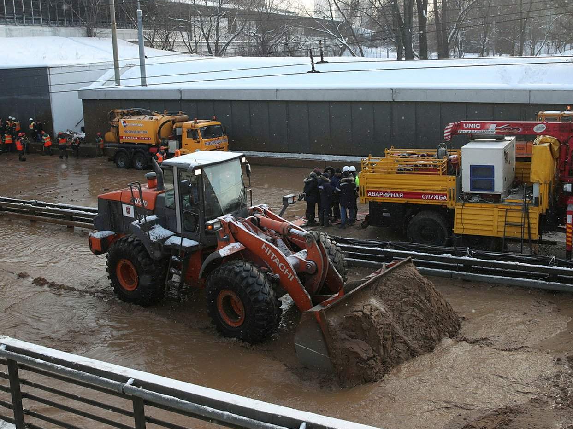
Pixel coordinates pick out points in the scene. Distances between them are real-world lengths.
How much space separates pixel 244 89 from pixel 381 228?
12.4 m

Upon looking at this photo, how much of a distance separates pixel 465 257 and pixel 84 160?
841 inches

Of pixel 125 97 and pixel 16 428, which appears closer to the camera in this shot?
pixel 16 428

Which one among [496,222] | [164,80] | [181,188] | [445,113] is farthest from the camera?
[164,80]

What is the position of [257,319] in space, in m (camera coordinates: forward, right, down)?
(7.87, -0.36, 1.32)

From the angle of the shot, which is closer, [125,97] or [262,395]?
[262,395]

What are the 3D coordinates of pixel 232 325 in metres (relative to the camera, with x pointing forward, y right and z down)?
(8.26, -0.71, 1.46)

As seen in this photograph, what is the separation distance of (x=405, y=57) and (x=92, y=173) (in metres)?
16.7

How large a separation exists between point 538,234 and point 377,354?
5.91 metres

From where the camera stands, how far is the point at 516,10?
4542cm

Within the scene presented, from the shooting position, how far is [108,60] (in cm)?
3747

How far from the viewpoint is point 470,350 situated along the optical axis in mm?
7659

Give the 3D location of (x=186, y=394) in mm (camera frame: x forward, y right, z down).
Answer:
(3365, -535, 967)

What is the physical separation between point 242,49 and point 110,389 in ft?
170

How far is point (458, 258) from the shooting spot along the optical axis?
10.6m

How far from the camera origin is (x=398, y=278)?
26.2 feet

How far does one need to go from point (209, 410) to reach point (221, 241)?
5.27m

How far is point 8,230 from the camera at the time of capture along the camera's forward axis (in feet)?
51.5

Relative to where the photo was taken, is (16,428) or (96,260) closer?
(16,428)

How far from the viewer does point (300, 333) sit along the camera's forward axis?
731 centimetres

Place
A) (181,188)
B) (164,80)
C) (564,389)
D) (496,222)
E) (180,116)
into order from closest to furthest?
(564,389)
(181,188)
(496,222)
(180,116)
(164,80)

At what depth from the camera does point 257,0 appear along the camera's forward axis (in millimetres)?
52434

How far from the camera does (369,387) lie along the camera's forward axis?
6.88 meters
